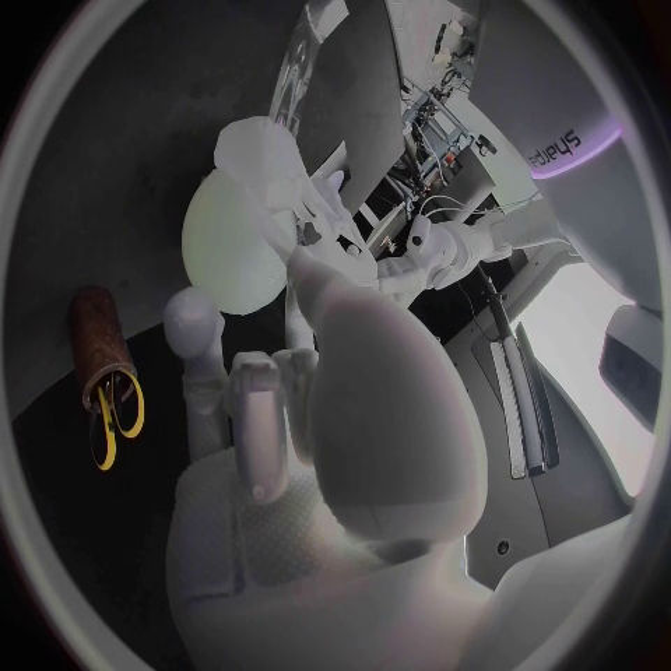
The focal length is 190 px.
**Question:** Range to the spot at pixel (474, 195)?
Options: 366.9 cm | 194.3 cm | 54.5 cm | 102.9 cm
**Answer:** 102.9 cm

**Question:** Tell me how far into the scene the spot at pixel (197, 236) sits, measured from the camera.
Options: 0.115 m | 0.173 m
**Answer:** 0.173 m

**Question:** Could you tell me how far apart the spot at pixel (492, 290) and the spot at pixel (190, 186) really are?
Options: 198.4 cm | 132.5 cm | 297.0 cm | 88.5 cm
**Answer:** 88.5 cm

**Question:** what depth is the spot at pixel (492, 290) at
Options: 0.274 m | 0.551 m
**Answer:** 0.551 m

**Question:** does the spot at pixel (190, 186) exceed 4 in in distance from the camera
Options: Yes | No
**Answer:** Yes

